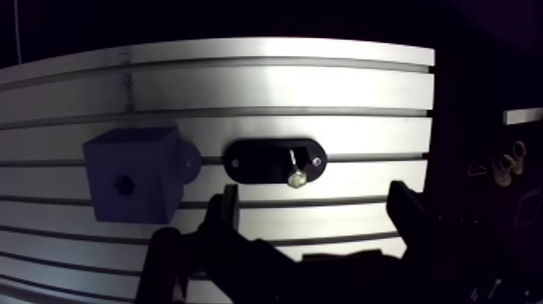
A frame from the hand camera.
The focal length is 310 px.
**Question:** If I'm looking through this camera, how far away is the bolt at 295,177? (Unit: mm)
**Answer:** 268 mm.

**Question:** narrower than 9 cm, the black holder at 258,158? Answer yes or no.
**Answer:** Yes.

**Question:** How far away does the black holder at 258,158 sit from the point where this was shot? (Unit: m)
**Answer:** 0.305 m.

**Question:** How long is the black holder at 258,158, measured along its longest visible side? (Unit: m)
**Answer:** 0.103 m.

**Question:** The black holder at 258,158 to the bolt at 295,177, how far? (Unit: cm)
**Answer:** 5.1 cm.

